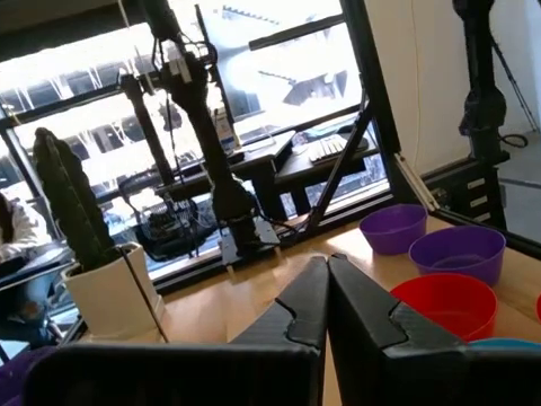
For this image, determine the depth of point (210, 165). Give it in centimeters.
71.0 centimeters
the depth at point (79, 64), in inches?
109.7 inches
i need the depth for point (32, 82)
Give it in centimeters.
277.3 centimeters
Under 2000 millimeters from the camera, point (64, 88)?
no
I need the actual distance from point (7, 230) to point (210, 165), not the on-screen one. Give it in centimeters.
205.3 centimeters
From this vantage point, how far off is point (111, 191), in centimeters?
309.9 centimeters
